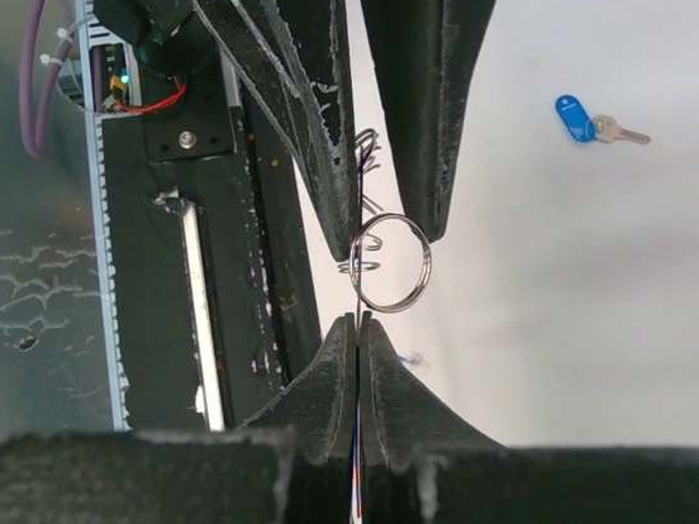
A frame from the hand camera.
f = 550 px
[request] I want to know how far the surface at column 631, row 301 is from the camera. Use a full sentence.
[reply] From where the picture was taken, the surface at column 631, row 301 is about 44.5cm away.
[request] Distance, the surface at column 627, row 420 to the surface at column 459, row 200? Reply in plain English.
[reply] Straight-line distance, the surface at column 627, row 420 to the surface at column 459, row 200: 22.2cm.
[request] depth check: the surface at column 451, row 19 vs the surface at column 132, row 77, which is farther
Use a full sentence.
[reply] Of the surface at column 451, row 19 and the surface at column 132, row 77, the camera is farther from the surface at column 132, row 77.
[request] Checking: how far is the surface at column 459, row 200 from my camera right now? Use a full sentence.
[reply] From the look of it, the surface at column 459, row 200 is 46.0cm from the camera.
[request] If you measured from the camera, would the surface at column 627, row 420 or the surface at column 324, row 127 be closer? Use a full sentence.
[reply] From the camera's viewpoint, the closer of the surface at column 627, row 420 and the surface at column 324, row 127 is the surface at column 324, row 127.
[request] Find the distance between the surface at column 451, row 19 and the surface at column 132, row 77. Use a full sentence.
[reply] The surface at column 451, row 19 and the surface at column 132, row 77 sit about 43.7cm from each other.
